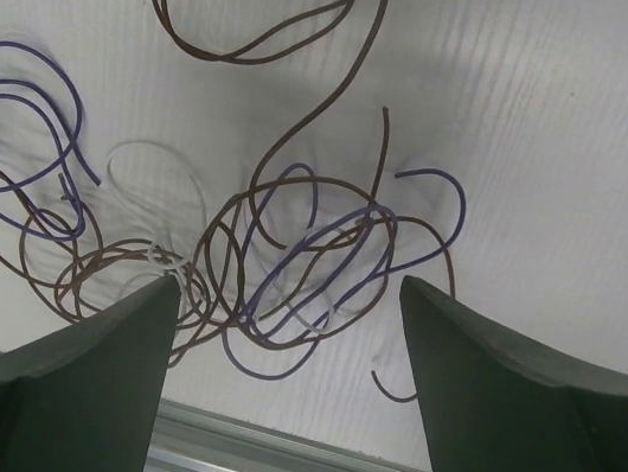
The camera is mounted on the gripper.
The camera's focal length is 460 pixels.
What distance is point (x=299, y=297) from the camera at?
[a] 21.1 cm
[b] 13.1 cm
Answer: [a] 21.1 cm
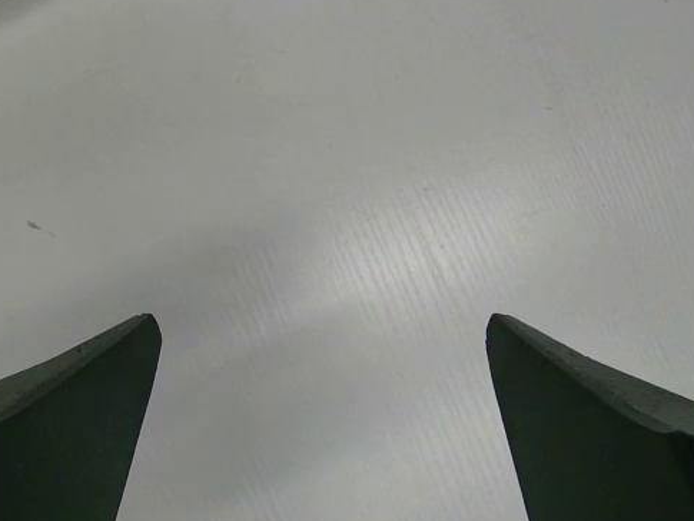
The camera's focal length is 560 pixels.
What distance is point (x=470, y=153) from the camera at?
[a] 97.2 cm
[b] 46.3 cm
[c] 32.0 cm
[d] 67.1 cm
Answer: [c] 32.0 cm
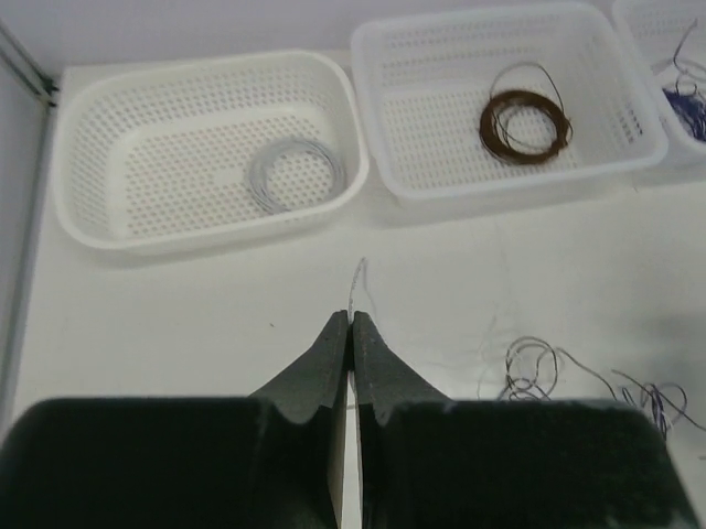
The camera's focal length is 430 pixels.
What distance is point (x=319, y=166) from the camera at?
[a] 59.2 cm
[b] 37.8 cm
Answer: [a] 59.2 cm
